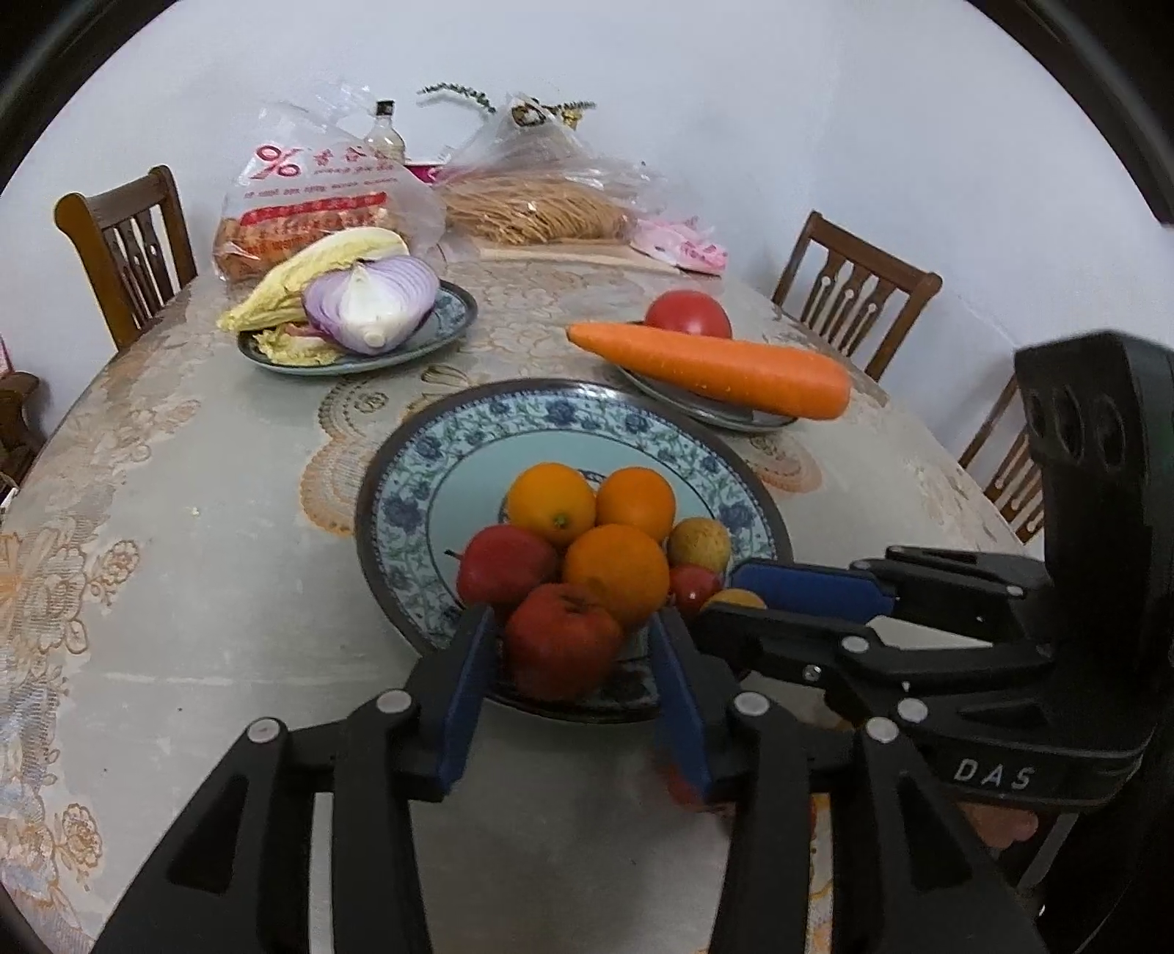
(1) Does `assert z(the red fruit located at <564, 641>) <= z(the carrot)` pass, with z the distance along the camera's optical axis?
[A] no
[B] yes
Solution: B
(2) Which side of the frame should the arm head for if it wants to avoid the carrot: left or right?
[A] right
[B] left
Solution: B
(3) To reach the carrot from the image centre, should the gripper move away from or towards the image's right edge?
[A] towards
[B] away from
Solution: A
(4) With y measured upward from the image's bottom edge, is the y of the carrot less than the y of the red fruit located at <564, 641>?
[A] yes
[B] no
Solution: B
